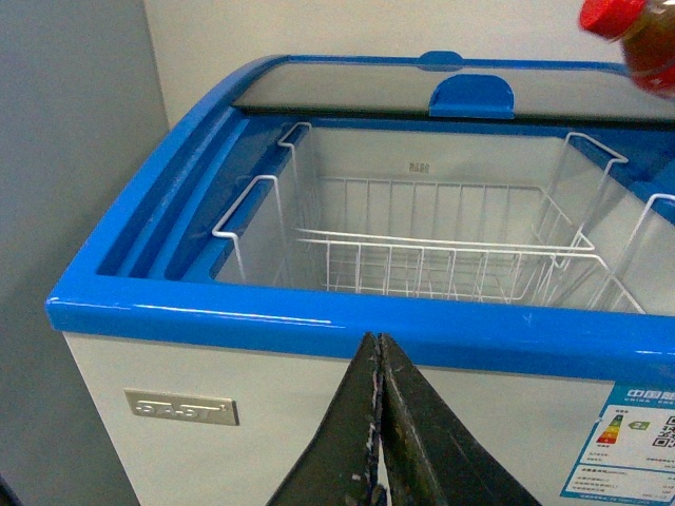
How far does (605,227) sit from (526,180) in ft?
0.670

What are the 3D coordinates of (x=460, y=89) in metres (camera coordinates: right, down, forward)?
(0.116, -0.159, 0.393)

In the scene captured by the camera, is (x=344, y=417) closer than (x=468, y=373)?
Yes

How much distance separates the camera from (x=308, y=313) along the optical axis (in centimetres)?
21.8

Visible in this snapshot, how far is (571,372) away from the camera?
207mm

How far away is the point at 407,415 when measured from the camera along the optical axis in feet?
0.235

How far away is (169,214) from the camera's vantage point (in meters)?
0.297

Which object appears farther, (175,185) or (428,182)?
(428,182)

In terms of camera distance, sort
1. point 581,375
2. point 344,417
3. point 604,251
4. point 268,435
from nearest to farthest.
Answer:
point 344,417 → point 581,375 → point 268,435 → point 604,251

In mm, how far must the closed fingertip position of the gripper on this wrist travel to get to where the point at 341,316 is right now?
114

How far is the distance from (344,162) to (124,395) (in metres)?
0.527

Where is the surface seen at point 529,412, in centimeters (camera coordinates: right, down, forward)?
(10.5, 8.4, 22.9)

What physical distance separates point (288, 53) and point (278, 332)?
0.622m

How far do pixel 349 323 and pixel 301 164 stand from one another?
1.350 feet

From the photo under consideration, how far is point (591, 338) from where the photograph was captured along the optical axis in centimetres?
20.2

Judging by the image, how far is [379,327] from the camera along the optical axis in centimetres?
21.0

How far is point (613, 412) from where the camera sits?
0.223 metres

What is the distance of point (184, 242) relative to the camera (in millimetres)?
296

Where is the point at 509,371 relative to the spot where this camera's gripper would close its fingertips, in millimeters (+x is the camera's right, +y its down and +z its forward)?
(78, 36, 110)

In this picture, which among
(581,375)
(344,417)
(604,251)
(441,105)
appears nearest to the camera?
(344,417)

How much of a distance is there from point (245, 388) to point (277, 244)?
0.796 feet

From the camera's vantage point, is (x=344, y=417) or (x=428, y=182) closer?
(x=344, y=417)

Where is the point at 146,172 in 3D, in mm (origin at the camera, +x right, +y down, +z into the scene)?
(-139, -63, 305)

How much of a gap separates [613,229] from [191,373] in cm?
48.6

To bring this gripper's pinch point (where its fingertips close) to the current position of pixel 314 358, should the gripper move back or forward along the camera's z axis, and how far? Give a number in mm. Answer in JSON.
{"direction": "forward", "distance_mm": 125}

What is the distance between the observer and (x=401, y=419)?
0.074 meters

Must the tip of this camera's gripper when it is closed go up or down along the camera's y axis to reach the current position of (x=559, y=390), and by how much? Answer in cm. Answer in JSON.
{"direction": "down", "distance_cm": 4.7}
